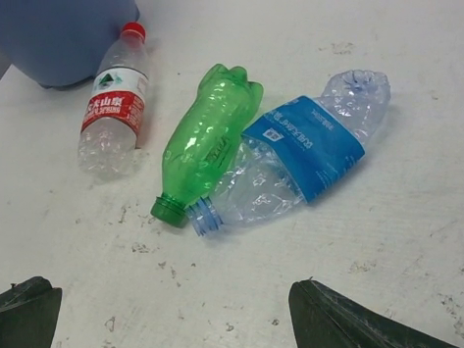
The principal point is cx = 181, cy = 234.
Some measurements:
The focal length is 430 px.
Where does the green bottle lie, in cm, relative to the point between the gripper's closed fingertips? Use camera axes x right, y down, z forward.
Answer:
(2.0, -9.3, 23.8)
